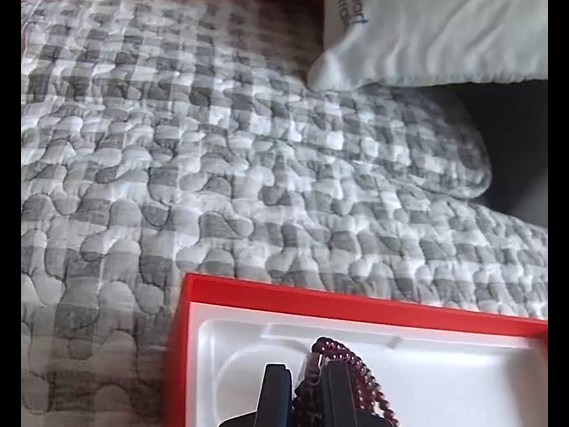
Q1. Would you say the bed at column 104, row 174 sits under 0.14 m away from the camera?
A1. No.

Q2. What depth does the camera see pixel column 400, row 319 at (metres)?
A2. 0.182

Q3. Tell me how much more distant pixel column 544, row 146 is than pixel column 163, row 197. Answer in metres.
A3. 0.136

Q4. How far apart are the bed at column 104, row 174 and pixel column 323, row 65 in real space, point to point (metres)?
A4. 0.228

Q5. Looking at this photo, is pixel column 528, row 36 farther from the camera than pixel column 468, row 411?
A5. Yes.

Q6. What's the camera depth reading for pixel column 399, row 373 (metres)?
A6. 0.178

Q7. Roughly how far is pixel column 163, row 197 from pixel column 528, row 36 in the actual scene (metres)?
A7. 0.318

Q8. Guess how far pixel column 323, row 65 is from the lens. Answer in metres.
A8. 0.399

